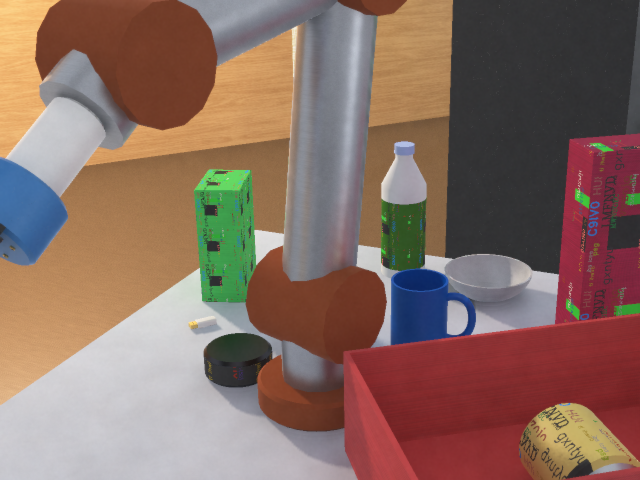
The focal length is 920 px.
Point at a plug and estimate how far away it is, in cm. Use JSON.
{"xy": [203, 322], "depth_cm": 126.8}
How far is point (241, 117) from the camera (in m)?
4.370
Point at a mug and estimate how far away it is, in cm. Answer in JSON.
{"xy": [423, 307], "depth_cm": 113.5}
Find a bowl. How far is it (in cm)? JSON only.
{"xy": [488, 276], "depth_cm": 139.0}
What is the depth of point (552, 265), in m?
2.299
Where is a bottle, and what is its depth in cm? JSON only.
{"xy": [403, 214], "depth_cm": 137.0}
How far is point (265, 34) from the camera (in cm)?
86.3
